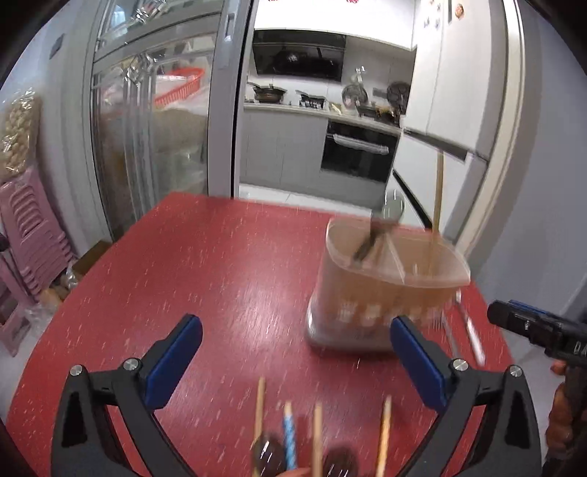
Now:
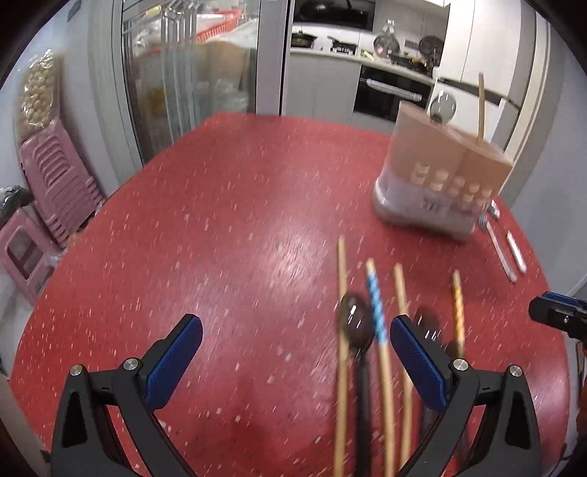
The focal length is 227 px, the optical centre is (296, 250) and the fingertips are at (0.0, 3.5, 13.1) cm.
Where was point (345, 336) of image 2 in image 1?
[257, 469]
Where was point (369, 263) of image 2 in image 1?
[287, 405]
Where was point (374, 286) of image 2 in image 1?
[289, 428]
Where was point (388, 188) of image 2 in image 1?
[317, 321]
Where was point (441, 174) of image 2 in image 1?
[373, 307]
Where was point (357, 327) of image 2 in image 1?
[268, 464]
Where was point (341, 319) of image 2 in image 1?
[255, 455]
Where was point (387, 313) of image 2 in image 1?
[301, 451]
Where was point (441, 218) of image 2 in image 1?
[377, 342]
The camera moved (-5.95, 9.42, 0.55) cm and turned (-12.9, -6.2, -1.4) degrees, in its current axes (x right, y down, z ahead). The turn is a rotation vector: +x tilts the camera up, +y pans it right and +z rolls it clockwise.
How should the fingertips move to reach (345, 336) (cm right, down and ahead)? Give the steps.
Same point in image 1: (257, 469)
Lens distortion: too large to triangulate
Depth ≈ 15.9 cm
Right of the camera ≈ 3.7 cm
Down from the camera ≈ 6.5 cm
From the fingertips = (right, down, depth) − fingertips = (3.7, 6.5, 15.9) − (0.0, 3.5, 13.1) = (3.7, 3.0, 2.8) cm
Between the fingers? no
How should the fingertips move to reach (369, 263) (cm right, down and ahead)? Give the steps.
Same point in image 1: (287, 405)
Lens distortion: too large to triangulate
Depth ≈ 20.7 cm
Right of the camera ≈ 7.0 cm
Down from the camera ≈ 1.2 cm
From the fingertips = (right, down, depth) − fingertips = (7.0, 1.2, 20.7) − (0.0, 3.5, 13.1) = (7.0, -2.3, 7.6) cm
Between the fingers? no
